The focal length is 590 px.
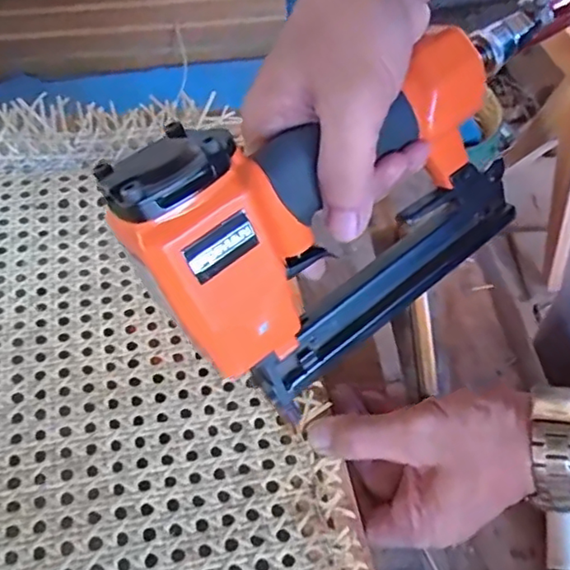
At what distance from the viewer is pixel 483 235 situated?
1.174ft

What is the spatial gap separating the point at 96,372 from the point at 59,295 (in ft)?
0.22

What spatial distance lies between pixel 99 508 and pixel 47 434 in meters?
0.06

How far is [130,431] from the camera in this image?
0.35 meters

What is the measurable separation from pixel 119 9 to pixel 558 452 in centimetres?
177.3

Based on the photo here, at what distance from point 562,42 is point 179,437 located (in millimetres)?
1423

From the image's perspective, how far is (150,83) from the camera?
5.836 feet

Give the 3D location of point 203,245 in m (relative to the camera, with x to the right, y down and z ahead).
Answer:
(-0.032, -0.015, 0.233)

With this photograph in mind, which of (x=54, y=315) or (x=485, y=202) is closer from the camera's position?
(x=485, y=202)

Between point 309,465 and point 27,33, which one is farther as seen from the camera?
point 27,33

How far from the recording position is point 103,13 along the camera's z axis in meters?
1.70

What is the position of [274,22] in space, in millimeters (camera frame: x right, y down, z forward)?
(-32, -812, 1829)

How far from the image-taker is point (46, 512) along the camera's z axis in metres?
0.32

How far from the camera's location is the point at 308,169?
26.8 cm

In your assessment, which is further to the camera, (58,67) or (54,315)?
(58,67)

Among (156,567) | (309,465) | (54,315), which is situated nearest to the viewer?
(156,567)

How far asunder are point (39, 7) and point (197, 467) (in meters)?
1.70

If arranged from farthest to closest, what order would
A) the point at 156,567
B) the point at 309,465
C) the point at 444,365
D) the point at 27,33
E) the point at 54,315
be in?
the point at 27,33 → the point at 444,365 → the point at 54,315 → the point at 309,465 → the point at 156,567

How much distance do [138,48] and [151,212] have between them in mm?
1771

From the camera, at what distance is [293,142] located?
10.68 inches

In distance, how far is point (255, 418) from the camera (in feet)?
1.18

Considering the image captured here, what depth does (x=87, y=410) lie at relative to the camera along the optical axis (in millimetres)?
357

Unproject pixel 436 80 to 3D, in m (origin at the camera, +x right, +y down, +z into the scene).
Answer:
(0.073, -0.098, 0.284)
